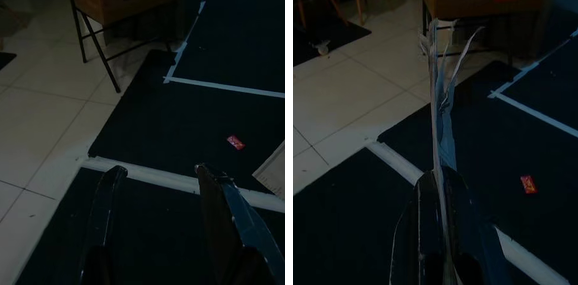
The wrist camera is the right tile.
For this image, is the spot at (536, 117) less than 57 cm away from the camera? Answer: No
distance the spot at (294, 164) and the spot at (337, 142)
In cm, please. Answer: 19.1 cm
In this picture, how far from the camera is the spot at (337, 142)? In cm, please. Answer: 106.6 cm
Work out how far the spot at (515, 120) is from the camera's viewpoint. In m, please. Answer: 1.119 m
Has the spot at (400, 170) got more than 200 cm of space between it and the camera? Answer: No
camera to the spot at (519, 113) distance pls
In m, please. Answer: 1.148 m
